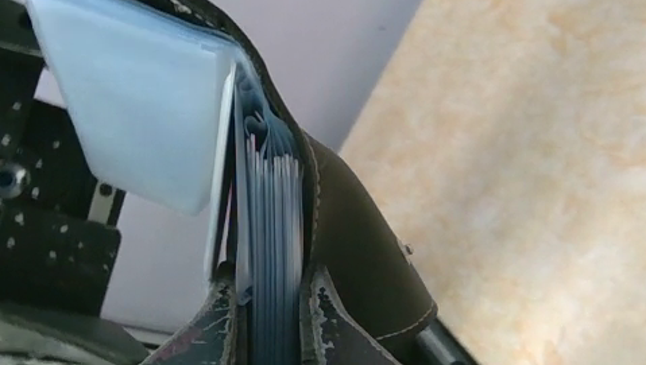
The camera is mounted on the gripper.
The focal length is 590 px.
- I need to know: is pixel (162, 88) over 2 in from the camera?
(A) No
(B) Yes
- B
- Find the depth of pixel (376, 193).
(A) 25.1 in
(B) 43.9 in
- A
- How far away from the viewer does pixel (265, 209) sit?
(A) 3.0 in
(B) 5.0 in
- B
- Is pixel (66, 200) or is pixel (455, 349) the farther one from the camera?
(A) pixel (66, 200)
(B) pixel (455, 349)
- B
- Camera-to-pixel (171, 229) range?
(A) 48.8 in
(B) 81.3 in
(C) 29.3 in
(D) 135.4 in
- C
- distance from pixel (455, 349) to pixel (66, 200)?
(A) 9.0 in
(B) 14.2 in
- B
- Taking depth into account, what's the distance between pixel (561, 100) and pixel (162, 88)?
(A) 7.4 in
(B) 3.4 in
(C) 16.1 in
- C
- What's the camera depth reading for pixel (561, 100)?
(A) 19.0 in
(B) 9.0 in
- A
